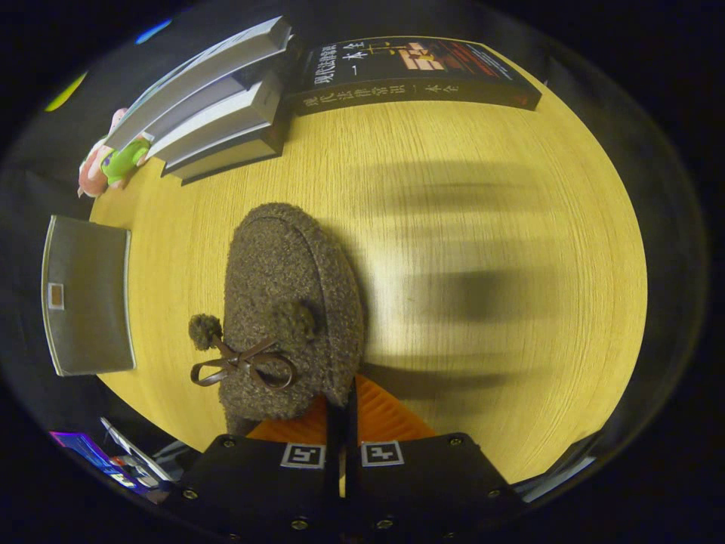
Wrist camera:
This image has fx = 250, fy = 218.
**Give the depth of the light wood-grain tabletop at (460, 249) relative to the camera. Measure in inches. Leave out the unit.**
6.6

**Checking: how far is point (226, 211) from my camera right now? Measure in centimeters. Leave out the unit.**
22.4

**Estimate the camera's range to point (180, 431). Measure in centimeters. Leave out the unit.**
23.5

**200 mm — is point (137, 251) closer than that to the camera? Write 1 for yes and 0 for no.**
0

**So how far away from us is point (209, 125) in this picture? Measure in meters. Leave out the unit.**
0.158

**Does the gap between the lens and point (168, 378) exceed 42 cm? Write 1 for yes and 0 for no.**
0

